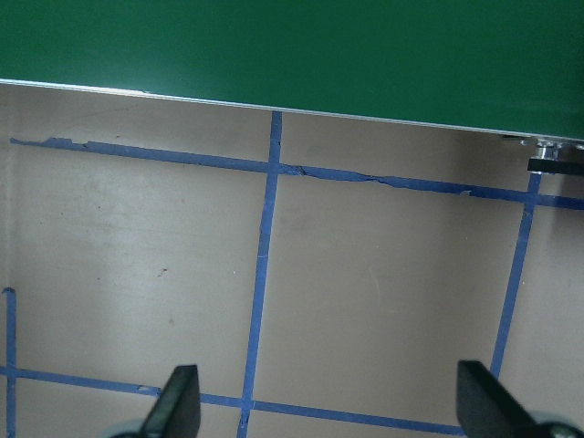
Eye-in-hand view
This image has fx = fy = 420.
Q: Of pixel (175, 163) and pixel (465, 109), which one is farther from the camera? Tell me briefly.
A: Pixel (175, 163), by depth.
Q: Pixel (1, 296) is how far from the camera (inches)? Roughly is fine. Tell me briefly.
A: About 17 inches.
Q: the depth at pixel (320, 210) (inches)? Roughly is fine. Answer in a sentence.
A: I'd say 16 inches.
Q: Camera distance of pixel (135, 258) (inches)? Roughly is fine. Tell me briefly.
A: Approximately 16 inches.
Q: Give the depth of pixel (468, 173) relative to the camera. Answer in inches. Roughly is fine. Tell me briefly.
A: Approximately 15 inches.
